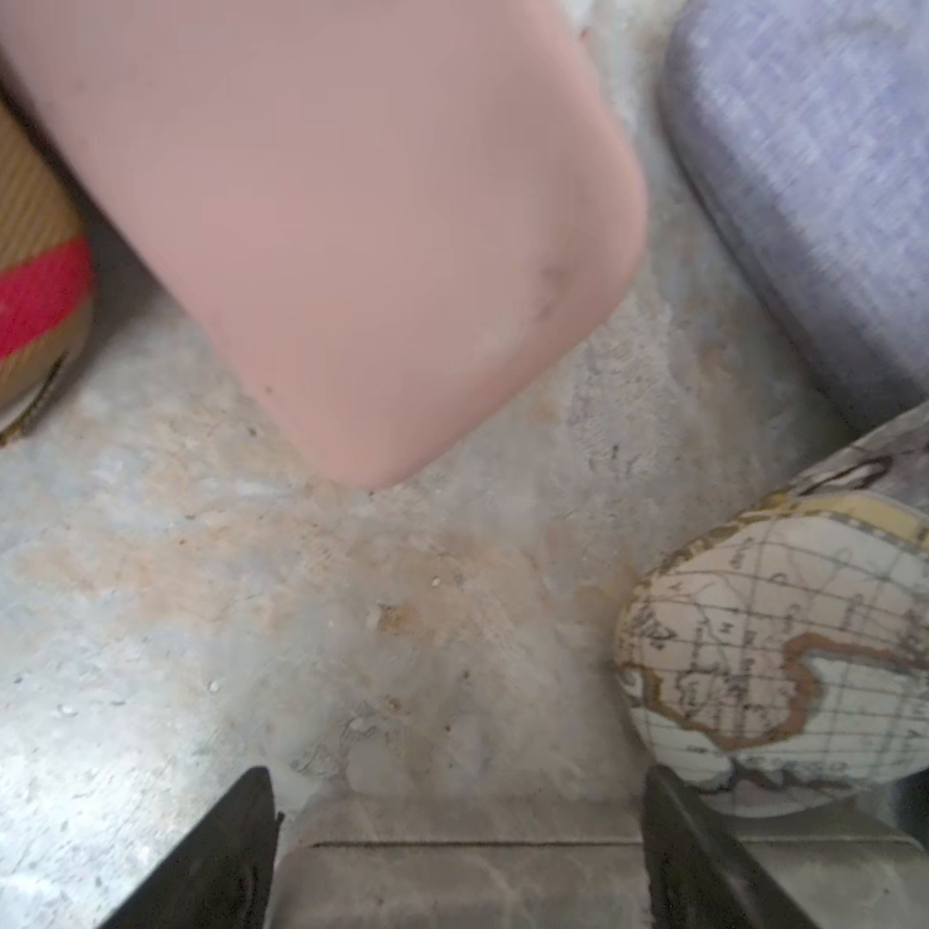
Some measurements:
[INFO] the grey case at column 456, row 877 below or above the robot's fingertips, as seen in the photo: below
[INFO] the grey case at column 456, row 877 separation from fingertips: 0.5 inches
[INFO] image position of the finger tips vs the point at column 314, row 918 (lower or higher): higher
